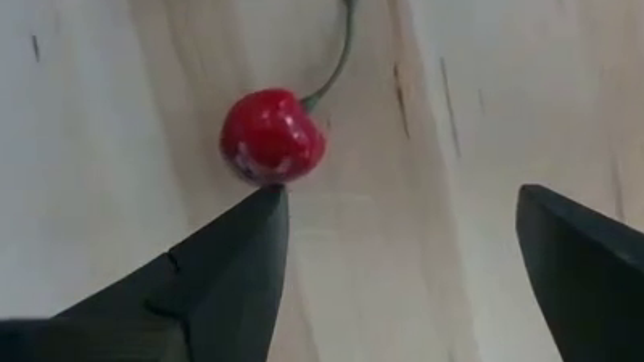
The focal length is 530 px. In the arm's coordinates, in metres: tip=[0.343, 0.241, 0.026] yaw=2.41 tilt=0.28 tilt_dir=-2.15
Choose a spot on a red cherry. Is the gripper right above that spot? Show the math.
Red cherry: at (272, 135)
Going straight down, the gripper lands at: (409, 169)
Offset right in the image ~ -0.034 m
Offset up in the image ~ 0.012 m
Image right, in the arm's axes = (cos(yaw), sin(yaw)) = (cos(2.41), sin(2.41)) = (-0.744, 0.668)
Image up, in the arm's axes = (-sin(yaw), cos(yaw)) = (-0.668, -0.744)
Move = offset right * image right + offset up * image up = -0.034 * (-0.744, 0.668) + 0.012 * (-0.668, -0.744) = (0.017, -0.032) m
Goal = tip + move = (0.343, 0.241) + (0.017, -0.032) = (0.360, 0.209) m
Length of the move = sqrt(0.017**2 + (-0.032)**2) = 0.036 m
Lined up (within 0.02 m)? 0.036 >= 0.02, so no
